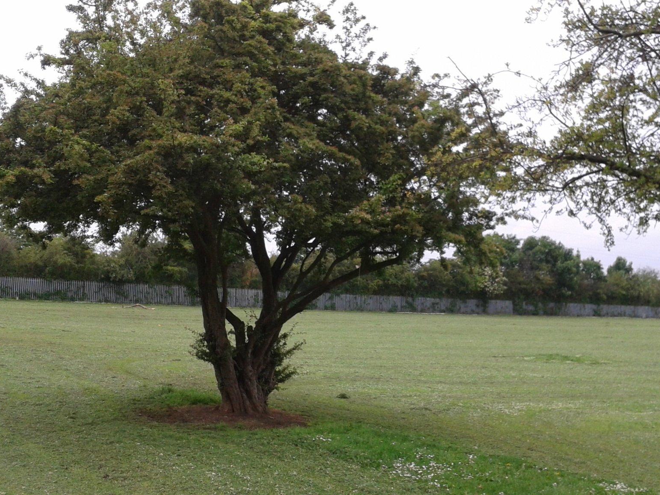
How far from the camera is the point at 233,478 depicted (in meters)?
10.7

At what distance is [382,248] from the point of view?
47.4ft

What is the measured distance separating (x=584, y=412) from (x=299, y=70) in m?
11.7

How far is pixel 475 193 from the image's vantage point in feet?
39.5

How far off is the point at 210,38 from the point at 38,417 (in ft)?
25.0

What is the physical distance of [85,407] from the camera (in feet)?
48.8

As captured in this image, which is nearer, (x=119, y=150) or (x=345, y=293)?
(x=119, y=150)

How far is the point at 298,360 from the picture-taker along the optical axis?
2629cm

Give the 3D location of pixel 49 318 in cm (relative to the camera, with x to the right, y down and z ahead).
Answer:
(-1367, 344, 3619)

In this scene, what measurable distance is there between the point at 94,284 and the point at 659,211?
175ft

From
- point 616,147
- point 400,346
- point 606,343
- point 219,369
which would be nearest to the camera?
point 616,147

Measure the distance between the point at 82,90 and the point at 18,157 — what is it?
5.09ft

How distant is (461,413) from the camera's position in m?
17.5

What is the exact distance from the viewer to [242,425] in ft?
44.9

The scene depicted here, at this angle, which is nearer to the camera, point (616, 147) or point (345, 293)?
point (616, 147)

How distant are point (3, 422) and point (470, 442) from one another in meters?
8.50

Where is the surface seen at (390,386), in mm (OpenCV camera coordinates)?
(1767, 4036, 21305)

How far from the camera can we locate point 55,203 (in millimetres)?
12320

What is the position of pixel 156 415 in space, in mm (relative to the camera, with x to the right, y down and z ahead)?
(-3378, 3272, 14430)

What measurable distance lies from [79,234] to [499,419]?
1018 cm

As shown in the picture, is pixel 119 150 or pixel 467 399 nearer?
pixel 119 150

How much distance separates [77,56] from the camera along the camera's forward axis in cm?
1345

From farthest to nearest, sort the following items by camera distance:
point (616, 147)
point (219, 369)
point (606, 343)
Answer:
point (606, 343), point (219, 369), point (616, 147)
